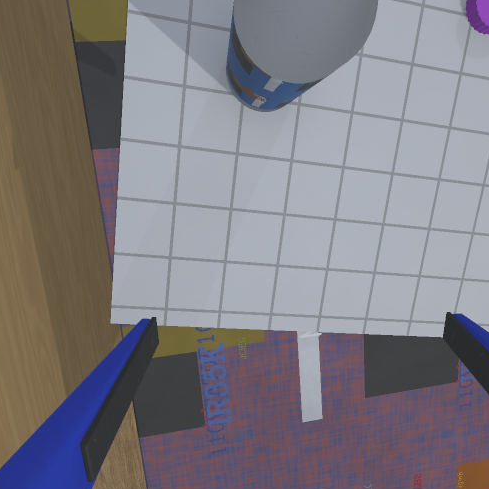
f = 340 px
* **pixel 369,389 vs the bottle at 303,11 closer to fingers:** the bottle at 303,11
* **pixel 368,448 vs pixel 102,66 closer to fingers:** pixel 102,66
